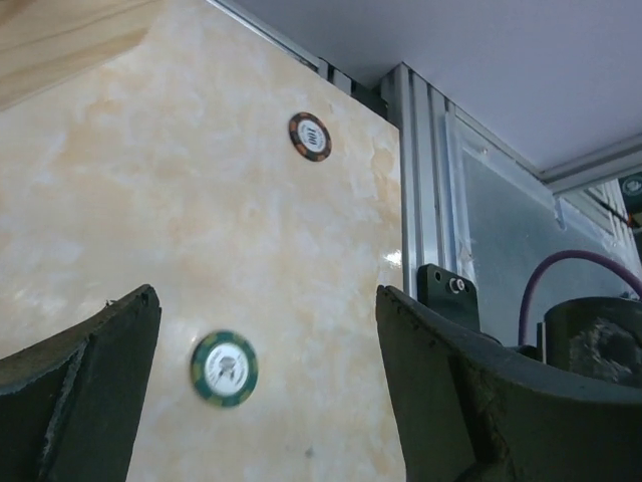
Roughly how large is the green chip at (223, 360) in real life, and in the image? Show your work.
Actual span ≈ 3.9 cm
Edges: (223, 330), (223, 406)
Span in pixels = 406 − 330 = 76 px
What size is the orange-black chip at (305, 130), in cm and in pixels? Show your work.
Actual span ≈ 3.9 cm
Edges: (295, 114), (324, 158)
Span in pixels = √((324 − 295)² + (158 − 114)²) = 53 px
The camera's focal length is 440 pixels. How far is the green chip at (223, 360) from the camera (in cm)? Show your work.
Distance from the camera = focal length × actual span / span in pixels = 440 × 3.9 / 76 = 22.6 cm
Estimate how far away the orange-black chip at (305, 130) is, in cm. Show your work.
Distance from the camera = focal length × actual span / span in pixels = 440 × 3.9 / 53 = 32.4 cm
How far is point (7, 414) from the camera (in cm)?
6.3
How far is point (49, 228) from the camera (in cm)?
20.2
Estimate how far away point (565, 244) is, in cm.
54.9
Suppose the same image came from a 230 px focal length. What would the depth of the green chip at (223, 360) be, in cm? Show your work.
Distance from the camera = focal length × actual span / span in pixels = 230 × 3.9 / 76 = 11.8 cm
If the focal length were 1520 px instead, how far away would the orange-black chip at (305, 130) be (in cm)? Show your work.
Distance from the camera = focal length × actual span / span in pixels = 1520 × 3.9 / 53 = 111.8 cm
